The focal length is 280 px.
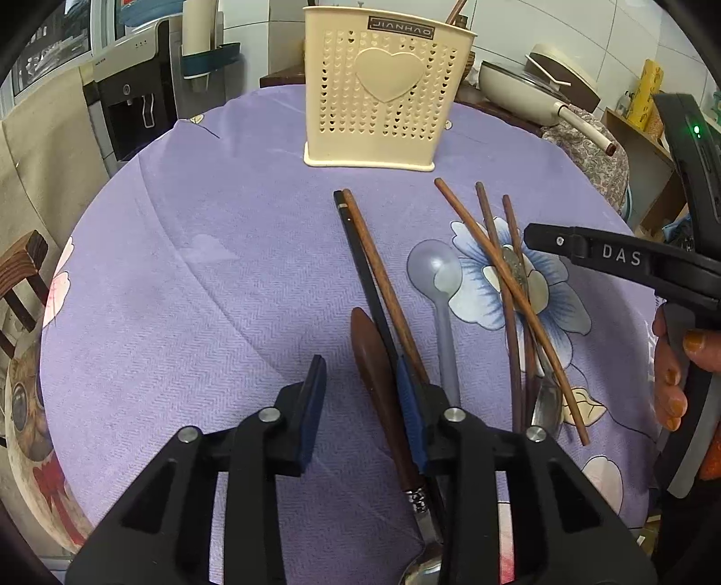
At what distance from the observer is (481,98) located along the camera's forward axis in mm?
619

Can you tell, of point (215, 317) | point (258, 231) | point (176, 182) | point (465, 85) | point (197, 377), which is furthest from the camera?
point (465, 85)

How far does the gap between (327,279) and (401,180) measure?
5.35 inches

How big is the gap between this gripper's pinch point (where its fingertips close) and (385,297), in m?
0.044

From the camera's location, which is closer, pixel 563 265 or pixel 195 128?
pixel 563 265

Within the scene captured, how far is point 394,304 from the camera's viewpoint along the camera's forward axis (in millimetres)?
155

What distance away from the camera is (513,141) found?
0.369 m

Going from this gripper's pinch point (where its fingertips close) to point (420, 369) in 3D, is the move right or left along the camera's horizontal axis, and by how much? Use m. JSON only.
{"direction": "right", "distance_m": 0.031}

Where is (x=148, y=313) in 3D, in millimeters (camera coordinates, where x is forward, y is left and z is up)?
(135, 131, -14)

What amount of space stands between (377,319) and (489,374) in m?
0.070

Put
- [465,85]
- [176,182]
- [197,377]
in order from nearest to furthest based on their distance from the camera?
[197,377] < [176,182] < [465,85]

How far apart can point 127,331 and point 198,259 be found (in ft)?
0.226

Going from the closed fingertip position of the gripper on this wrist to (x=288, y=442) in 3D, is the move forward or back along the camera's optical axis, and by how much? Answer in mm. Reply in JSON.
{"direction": "back", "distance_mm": 61}

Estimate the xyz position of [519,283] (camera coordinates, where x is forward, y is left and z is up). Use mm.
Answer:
(175, -114, 6)

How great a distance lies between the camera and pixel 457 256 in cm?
18.8

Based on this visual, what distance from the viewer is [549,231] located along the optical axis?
0.477 feet

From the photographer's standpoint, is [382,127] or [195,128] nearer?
[382,127]

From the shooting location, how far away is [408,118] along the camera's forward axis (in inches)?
8.32

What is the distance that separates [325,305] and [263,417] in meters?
0.085

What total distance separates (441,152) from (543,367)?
0.863 feet

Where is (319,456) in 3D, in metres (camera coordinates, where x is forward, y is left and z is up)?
(0.106, 0.018, -0.073)

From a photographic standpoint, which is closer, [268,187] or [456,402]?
[456,402]

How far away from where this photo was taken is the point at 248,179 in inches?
8.72

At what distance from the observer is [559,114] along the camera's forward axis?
464 millimetres

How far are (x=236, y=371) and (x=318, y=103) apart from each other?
21.1 centimetres

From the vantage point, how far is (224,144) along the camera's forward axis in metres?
0.263

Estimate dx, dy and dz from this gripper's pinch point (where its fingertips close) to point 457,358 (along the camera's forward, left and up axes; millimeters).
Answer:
(11, -53, -2)
